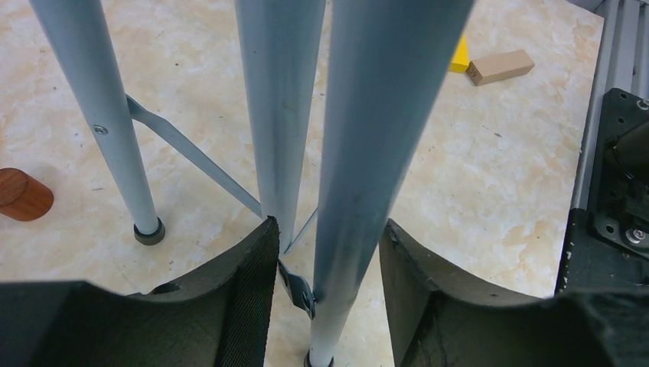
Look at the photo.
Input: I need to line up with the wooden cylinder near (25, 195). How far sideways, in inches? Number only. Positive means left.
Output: +8.1
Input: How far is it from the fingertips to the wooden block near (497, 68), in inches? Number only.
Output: 12.3
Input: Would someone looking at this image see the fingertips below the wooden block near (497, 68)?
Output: yes
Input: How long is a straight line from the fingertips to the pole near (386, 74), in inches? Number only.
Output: 3.9
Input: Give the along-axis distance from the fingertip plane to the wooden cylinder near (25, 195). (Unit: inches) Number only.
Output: 2.2
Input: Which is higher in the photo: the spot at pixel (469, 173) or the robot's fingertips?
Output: the spot at pixel (469, 173)
